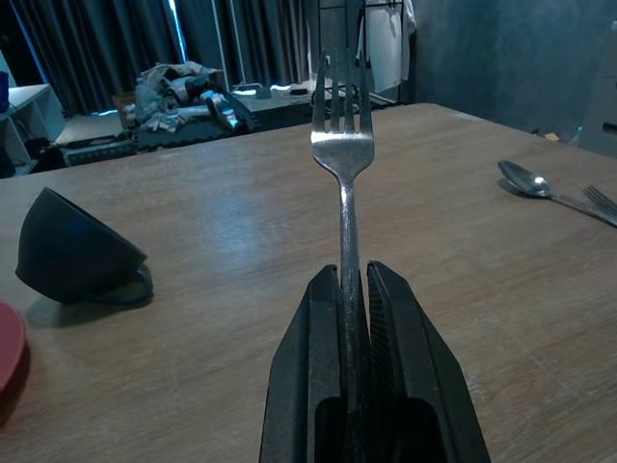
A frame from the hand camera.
[request] Looking at this photo, what's the depth of the surface at (x=506, y=233)? [centimetres] Leave out the unit.
[reply] 34.0
[request] How much distance separates the camera from the surface at (x=149, y=268)? [centimetres] Leave out the unit.
[reply] 34.0
[request] Need to know the nearer one: the surface at (x=111, y=367) or the surface at (x=420, y=343).
[reply] surface at (x=420, y=343)
[request] How far into the scene is the surface at (x=445, y=174), counting from the camera? [centimetres] Leave out the unit.
[reply] 46.0
[request] I want to know how far the surface at (x=532, y=416) is from the camera. [centimetres] Leave out the unit.
[reply] 19.5
[request] Camera distance of the surface at (x=529, y=436)? [centimetres] Leave out the unit.
[reply] 18.7
[request] Between the surface at (x=445, y=174) and the surface at (x=529, y=436), how far is it? [centimetres] Leave out the unit.
[reply] 32.3
